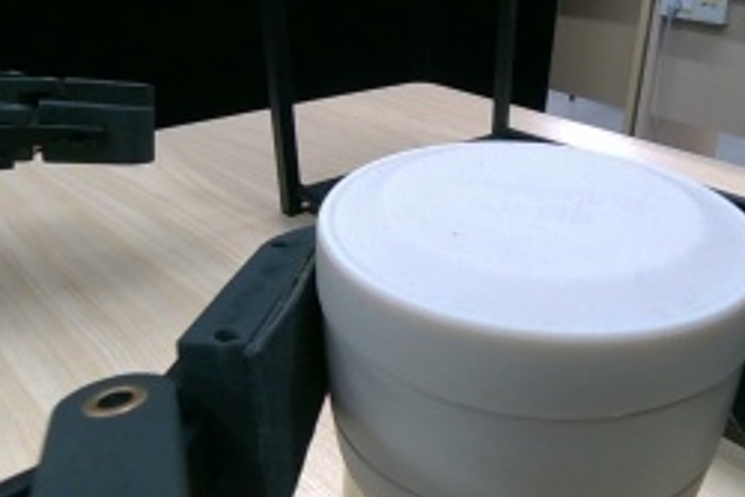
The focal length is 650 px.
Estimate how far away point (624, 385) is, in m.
0.067
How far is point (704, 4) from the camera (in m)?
1.495
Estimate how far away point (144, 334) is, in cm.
29.1
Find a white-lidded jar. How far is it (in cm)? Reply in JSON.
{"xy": [484, 349], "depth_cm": 6.6}
